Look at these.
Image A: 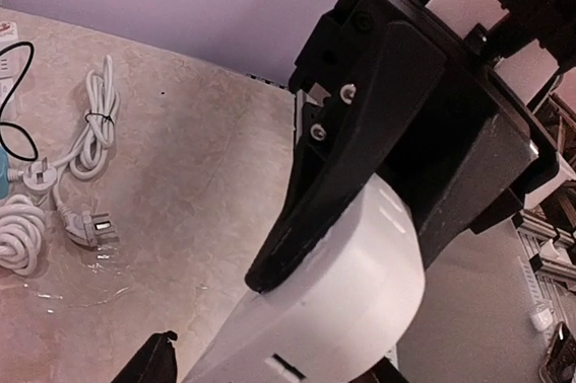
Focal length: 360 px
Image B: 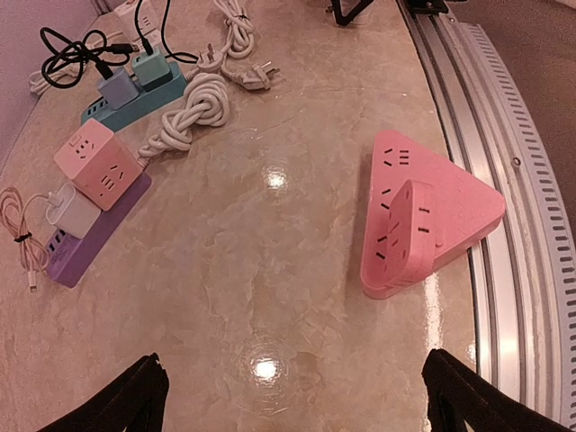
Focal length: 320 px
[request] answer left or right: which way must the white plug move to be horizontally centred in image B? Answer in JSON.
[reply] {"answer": "right"}
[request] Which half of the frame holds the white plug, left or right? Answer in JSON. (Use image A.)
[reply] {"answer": "left"}
